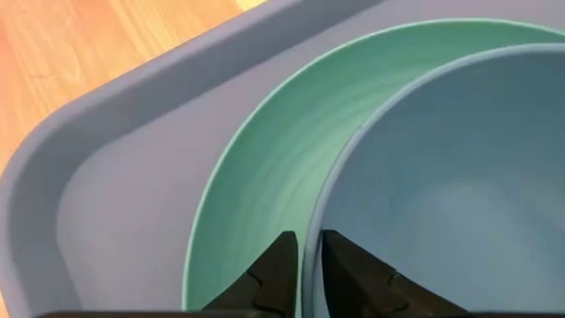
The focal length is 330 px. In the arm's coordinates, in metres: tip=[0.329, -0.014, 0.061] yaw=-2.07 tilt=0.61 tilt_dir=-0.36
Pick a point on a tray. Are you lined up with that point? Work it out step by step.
Tray: pixel (106, 174)
Where the gripper would land if it went straight down: (306, 251)
Error right in the picture: about -0.110 m
Error up in the picture: about 0.041 m
Picture right, in the arm's axes = (cos(yaw), sin(yaw)) = (cos(-2.07), sin(-2.07)) = (-0.479, -0.878)
Picture up, in the arm's axes = (-sin(yaw), cos(yaw)) = (0.878, -0.479)
Move = error right * picture right + error up * picture up = -0.110 * (-0.479, -0.878) + 0.041 * (0.878, -0.479) = (0.089, 0.077) m
Target = tip + move = (0.329, -0.014) + (0.089, 0.077) = (0.418, 0.063) m
Distance to move = sqrt(0.089^2 + 0.077^2) = 0.118 m
Lined up (within 0.02 m)? 0.118 >= 0.02, so no
